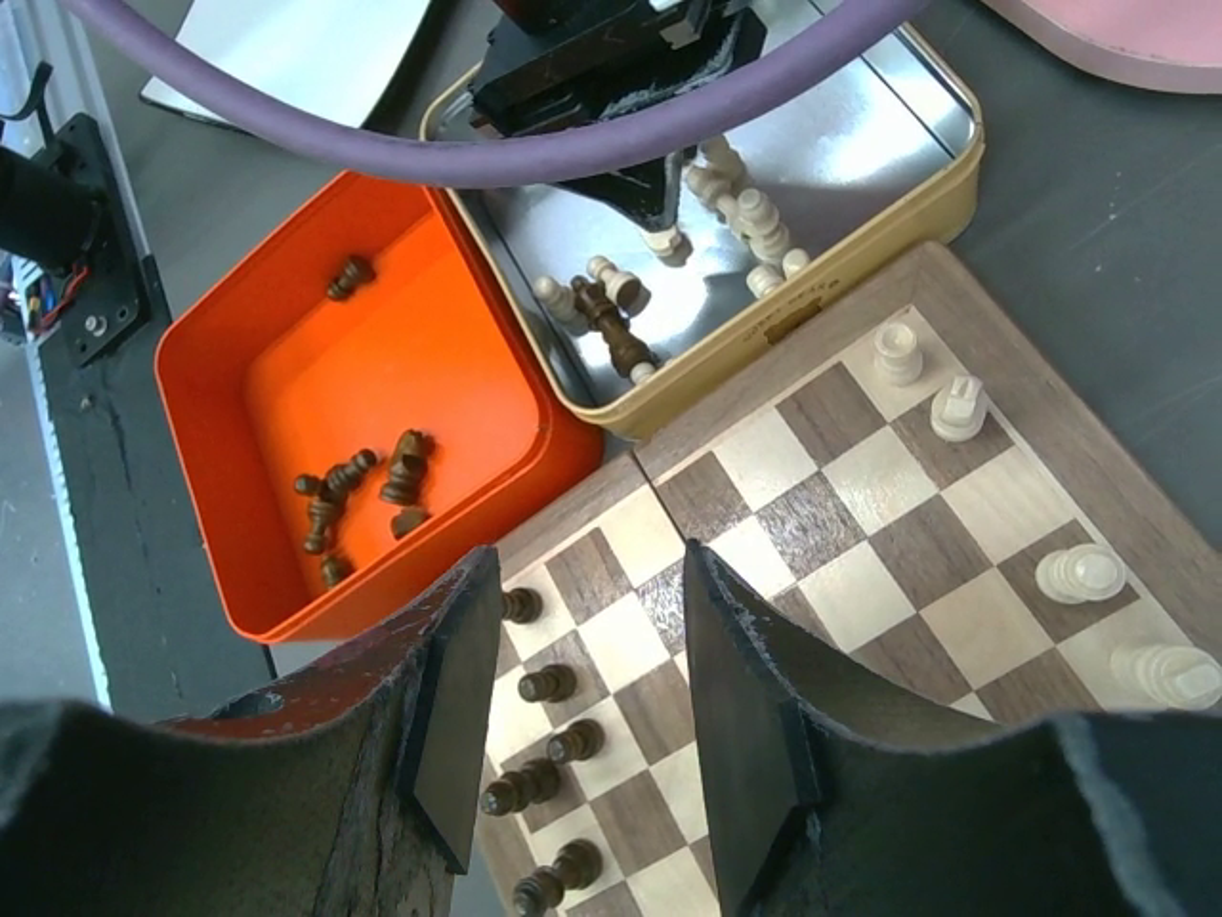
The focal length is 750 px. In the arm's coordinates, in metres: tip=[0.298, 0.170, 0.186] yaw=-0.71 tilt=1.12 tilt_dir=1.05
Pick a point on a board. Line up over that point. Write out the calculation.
Board: at (898, 539)
Where the gripper would land: (740, 595)
Offset right in the image ≈ 0.059 m
Offset up in the image ≈ 0.019 m
Image right, in the arm's axes = (cos(yaw), sin(yaw)) = (cos(-0.71), sin(-0.71)) = (0.758, -0.652)
Image up, in the arm's axes = (-sin(yaw), cos(yaw)) = (0.652, 0.758)
Move = offset right × image right + offset up × image up = 0.059 × (0.758, -0.652) + 0.019 × (0.652, 0.758) = (0.057, -0.024) m
New position = tip + move = (0.298, 0.170) + (0.057, -0.024) = (0.355, 0.146) m
Distance to move = √(0.057² + (-0.024)²) = 0.062 m
Lined up to begin with (within 0.02 m)? 0.062 ≥ 0.02, so no
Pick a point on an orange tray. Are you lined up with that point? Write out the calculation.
Orange tray: at (281, 381)
Where the gripper would land: (740, 595)
Offset right in the image ≈ -0.267 m
Offset up in the image ≈ 0.125 m
Image right, in the arm's axes = (cos(yaw), sin(yaw)) = (cos(-0.71), sin(-0.71)) = (0.758, -0.652)
Image up, in the arm's axes = (-sin(yaw), cos(yaw)) = (0.652, 0.758)
Move = offset right × image right + offset up × image up = -0.267 × (0.758, -0.652) + 0.125 × (0.652, 0.758) = (-0.121, 0.269) m
New position = tip + move = (0.298, 0.170) + (-0.121, 0.269) = (0.177, 0.439) m
Distance to move = √((-0.121)² + 0.269²) = 0.295 m
Lined up (within 0.02 m)? 0.295 ≥ 0.02, so no
